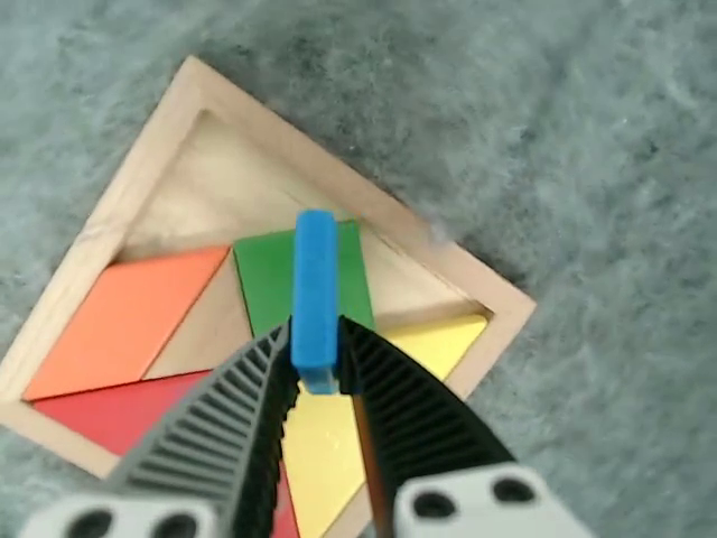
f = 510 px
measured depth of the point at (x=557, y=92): 15 cm
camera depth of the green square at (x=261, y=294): 14 cm
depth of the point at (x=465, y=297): 15 cm
